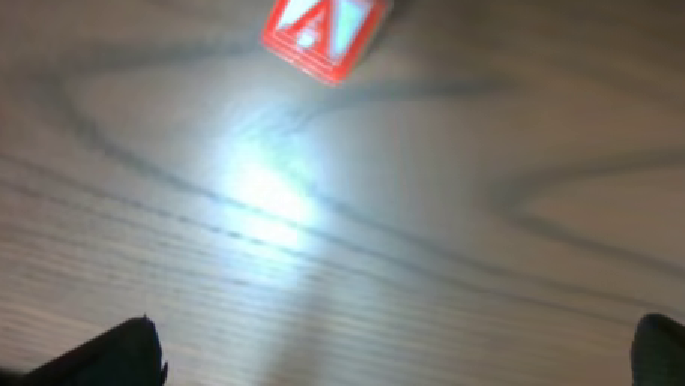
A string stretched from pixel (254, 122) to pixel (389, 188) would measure 0.061 m.
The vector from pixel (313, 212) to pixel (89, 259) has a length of 0.113 m.
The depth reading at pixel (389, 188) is 0.202 m.
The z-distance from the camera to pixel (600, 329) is 0.211 m.
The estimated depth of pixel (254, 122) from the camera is 0.201 m.
